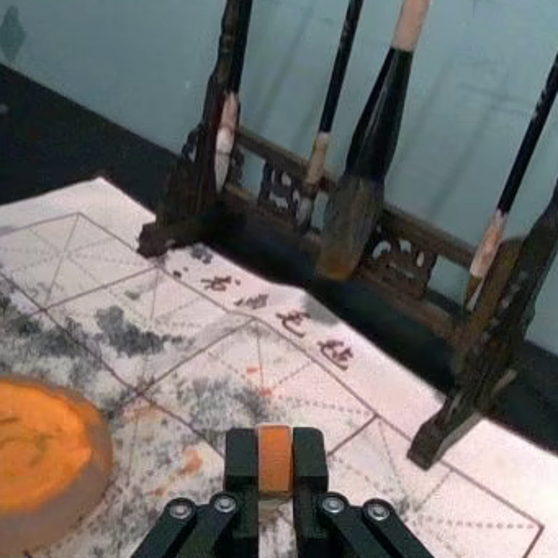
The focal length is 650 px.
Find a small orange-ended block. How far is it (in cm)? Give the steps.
Pixel: (274, 437)
Endpoints: (274, 425), (276, 494)
Size in pixels = √((276 − 274)² + (494 − 425)²) = 69 px
Physical size ≈ 1.5 cm
Depth = focal length × physical size / size in pixels = 650 × 1.5 / 69 = 14.1 cm
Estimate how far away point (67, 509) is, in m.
0.28
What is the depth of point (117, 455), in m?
0.33
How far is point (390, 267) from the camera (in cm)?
39.8
